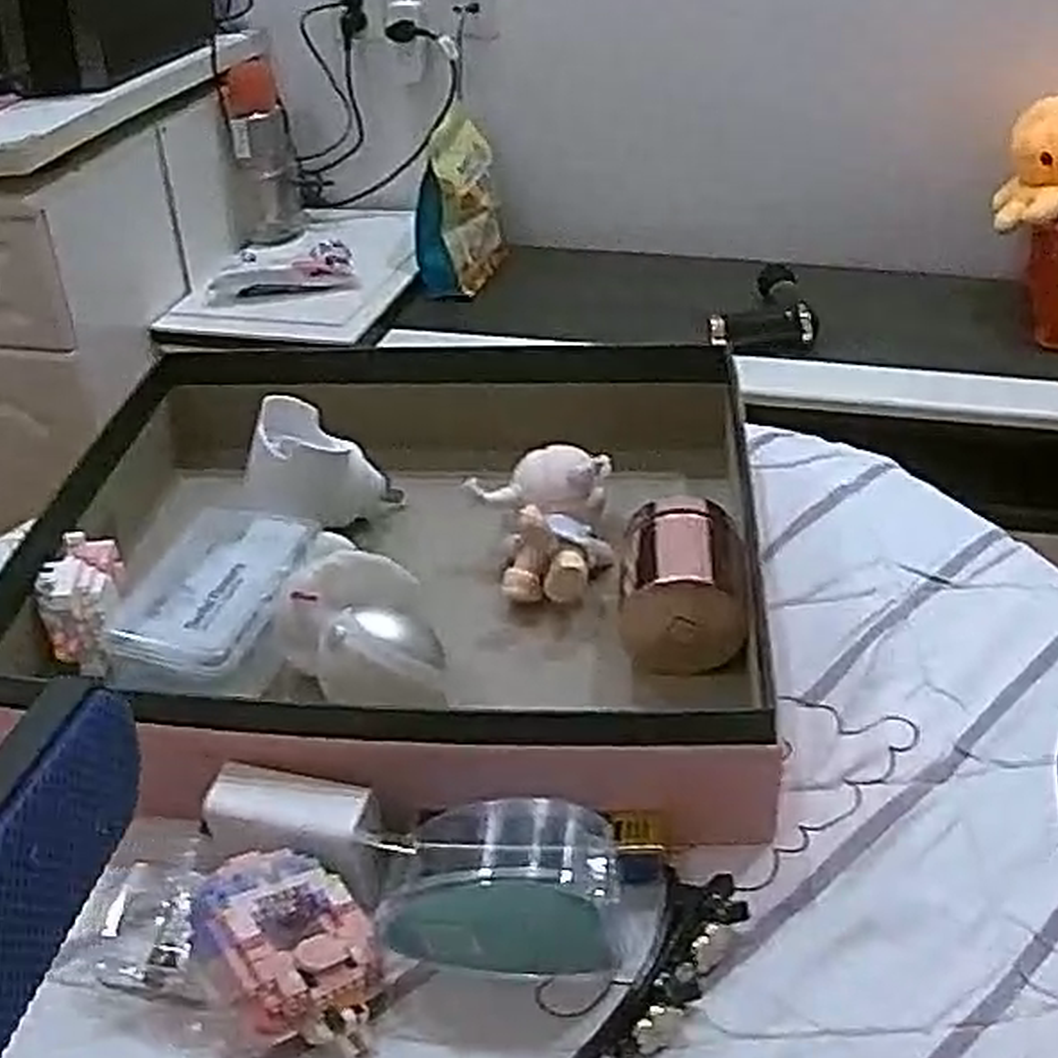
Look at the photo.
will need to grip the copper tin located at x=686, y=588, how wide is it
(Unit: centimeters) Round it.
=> I'd estimate 5 cm.
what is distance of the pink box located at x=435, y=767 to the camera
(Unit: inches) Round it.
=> Roughly 12 in from the viewpoint.
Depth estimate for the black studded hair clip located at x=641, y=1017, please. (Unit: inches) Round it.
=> Approximately 10 in.
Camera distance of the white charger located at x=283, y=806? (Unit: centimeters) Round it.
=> Depth: 30 cm.
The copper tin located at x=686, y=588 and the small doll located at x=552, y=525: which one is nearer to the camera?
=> The copper tin is nearer.
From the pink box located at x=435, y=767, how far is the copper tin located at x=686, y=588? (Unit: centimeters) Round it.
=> It's about 11 cm.
